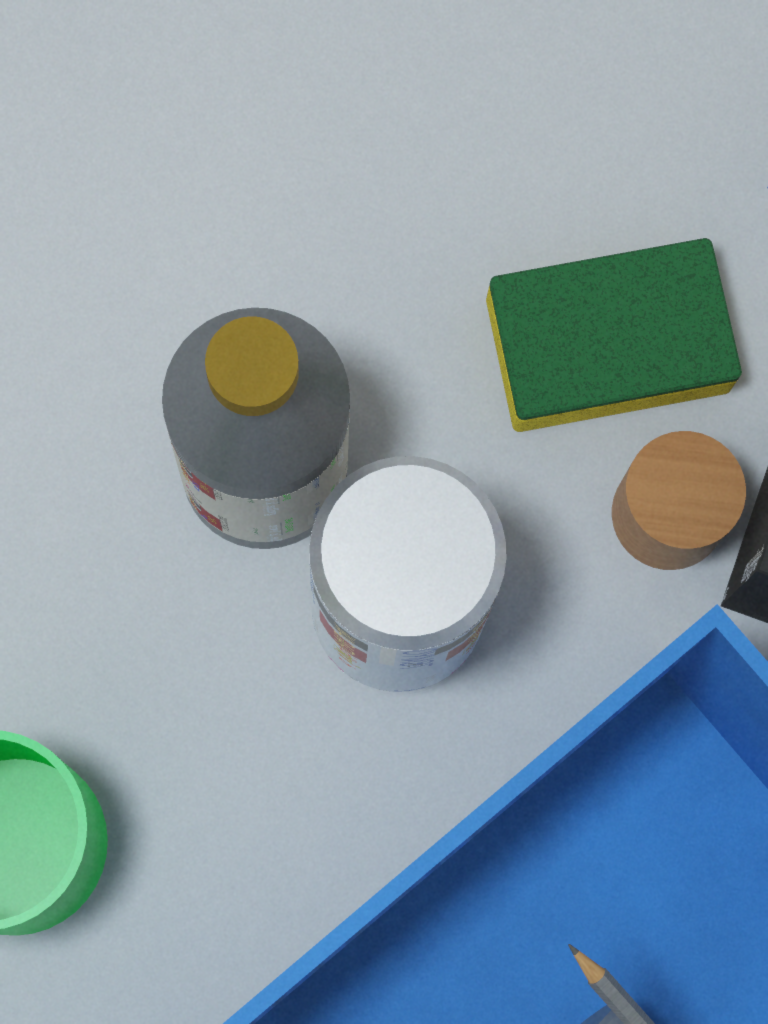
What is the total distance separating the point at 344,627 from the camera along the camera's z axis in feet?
2.621

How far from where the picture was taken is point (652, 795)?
0.904m

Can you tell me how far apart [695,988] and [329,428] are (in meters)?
0.257

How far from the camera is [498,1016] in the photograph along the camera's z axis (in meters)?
0.886

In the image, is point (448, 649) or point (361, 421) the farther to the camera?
point (361, 421)

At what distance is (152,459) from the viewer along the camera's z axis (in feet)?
3.043

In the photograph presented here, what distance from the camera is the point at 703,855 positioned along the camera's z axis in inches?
35.42

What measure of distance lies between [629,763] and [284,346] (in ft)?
0.771

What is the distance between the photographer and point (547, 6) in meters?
0.968

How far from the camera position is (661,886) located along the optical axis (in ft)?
2.943

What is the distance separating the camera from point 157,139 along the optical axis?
953mm

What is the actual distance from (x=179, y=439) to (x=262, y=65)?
0.215 m

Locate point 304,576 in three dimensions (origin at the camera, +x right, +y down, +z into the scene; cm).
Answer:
(-3.0, 2.5, 92.0)

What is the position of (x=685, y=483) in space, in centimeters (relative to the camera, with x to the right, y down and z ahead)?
(11.1, -1.0, 88.3)

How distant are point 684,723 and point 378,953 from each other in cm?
14.4

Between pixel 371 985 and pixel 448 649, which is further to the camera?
pixel 371 985
